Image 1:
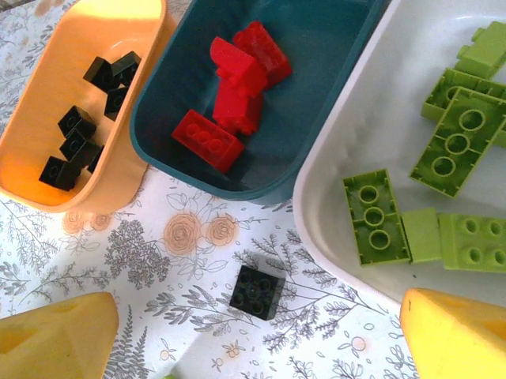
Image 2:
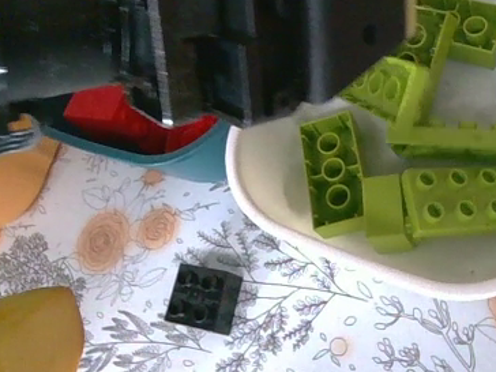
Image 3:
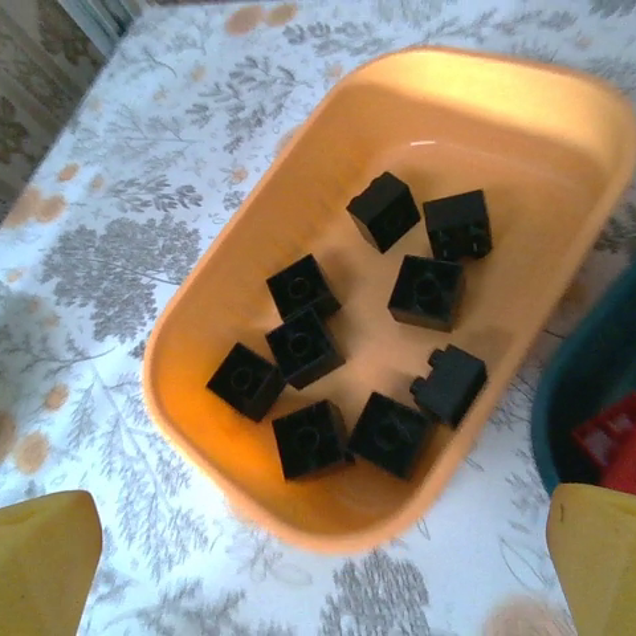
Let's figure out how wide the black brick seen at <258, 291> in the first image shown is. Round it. 3cm
